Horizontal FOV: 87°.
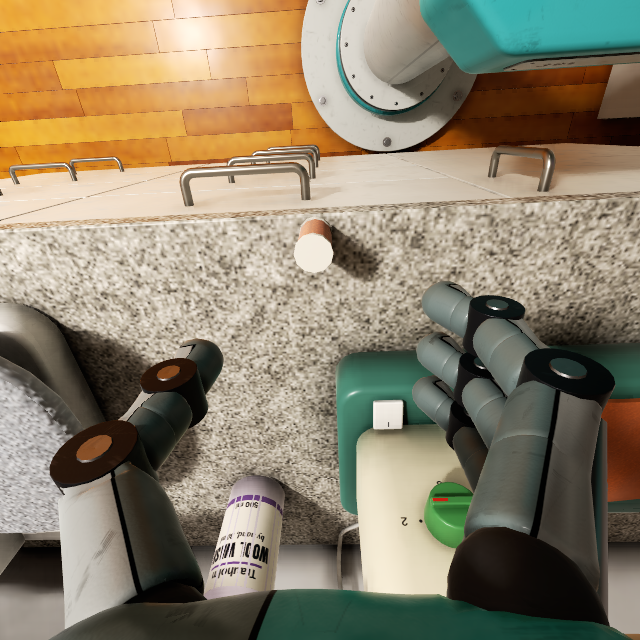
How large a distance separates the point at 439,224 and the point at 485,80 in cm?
96.7

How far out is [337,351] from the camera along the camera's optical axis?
13.52 inches

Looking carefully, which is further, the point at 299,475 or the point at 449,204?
the point at 299,475

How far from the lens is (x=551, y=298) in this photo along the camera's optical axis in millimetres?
310

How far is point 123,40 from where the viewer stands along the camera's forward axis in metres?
0.919

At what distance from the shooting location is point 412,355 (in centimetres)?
32.9

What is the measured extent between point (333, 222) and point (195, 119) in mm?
972

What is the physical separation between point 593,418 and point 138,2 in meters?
1.291

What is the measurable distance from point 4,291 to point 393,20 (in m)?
0.611

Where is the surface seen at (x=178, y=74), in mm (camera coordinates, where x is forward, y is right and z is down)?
(953, -401, -696)

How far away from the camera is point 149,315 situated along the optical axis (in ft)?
1.073

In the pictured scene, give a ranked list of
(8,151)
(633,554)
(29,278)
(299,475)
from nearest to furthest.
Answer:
(29,278)
(299,475)
(633,554)
(8,151)

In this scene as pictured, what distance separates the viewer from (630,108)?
0.821 metres

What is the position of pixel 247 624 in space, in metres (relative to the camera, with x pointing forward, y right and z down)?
(0.032, -0.007, 0.029)

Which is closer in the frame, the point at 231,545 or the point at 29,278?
the point at 29,278

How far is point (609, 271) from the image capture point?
296mm

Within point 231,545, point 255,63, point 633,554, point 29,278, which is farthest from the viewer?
point 255,63

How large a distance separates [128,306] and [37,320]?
0.084 meters

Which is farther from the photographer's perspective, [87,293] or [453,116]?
[453,116]

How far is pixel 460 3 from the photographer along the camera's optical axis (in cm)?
20.3

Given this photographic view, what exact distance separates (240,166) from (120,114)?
0.947 metres

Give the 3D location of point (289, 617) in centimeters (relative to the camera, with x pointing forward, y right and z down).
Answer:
(3.2, -0.3, 2.9)

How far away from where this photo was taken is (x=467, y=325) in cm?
9.4
